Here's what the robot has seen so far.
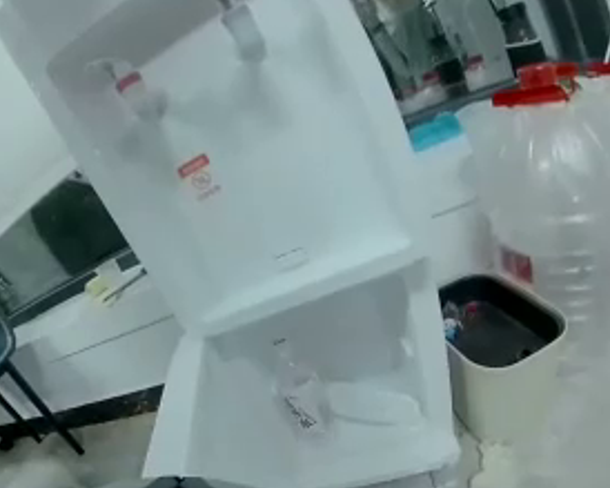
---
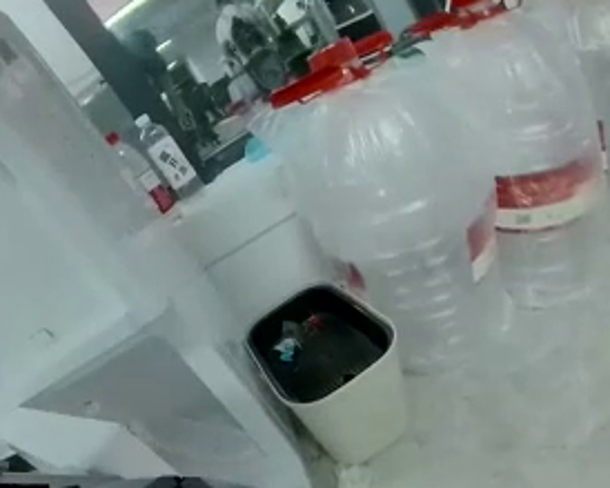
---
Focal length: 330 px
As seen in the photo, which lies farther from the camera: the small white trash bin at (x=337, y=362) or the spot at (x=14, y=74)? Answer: the small white trash bin at (x=337, y=362)
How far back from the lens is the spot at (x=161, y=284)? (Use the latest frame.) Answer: 30.9 cm
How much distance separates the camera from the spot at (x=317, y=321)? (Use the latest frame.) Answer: 59.5 cm
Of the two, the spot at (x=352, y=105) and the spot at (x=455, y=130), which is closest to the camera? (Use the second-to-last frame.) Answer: the spot at (x=352, y=105)
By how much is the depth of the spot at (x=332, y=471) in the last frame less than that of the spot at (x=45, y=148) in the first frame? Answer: 43.5 cm
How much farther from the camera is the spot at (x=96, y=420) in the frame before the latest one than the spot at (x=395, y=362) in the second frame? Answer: 43.4 cm
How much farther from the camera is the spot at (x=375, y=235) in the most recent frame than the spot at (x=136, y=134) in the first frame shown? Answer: 14.8 cm
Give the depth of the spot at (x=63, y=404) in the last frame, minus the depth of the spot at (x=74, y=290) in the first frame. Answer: -68.1 cm
